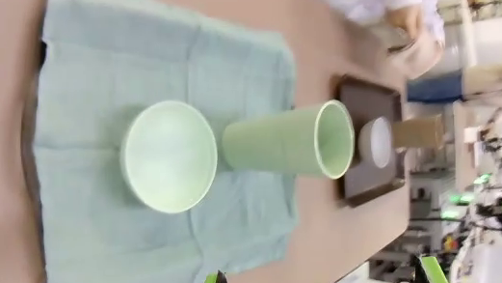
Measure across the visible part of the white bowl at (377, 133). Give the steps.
True size ≈ 10.7 cm
Opposite edges: (375, 119), (375, 166)
Size in pixels = 166 − 119 = 47 px
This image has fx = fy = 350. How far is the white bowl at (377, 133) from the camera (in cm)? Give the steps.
Depth = focal length × true size ÷ size in pixels = 350 × 10.7 ÷ 47 = 79.7 cm
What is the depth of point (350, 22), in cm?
83.1
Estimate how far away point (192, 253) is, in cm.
43.3
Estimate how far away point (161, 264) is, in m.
0.39
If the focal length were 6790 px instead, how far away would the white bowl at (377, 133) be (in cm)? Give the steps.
Depth = focal length × true size ÷ size in pixels = 6790 × 10.7 ÷ 47 = 1545.8 cm
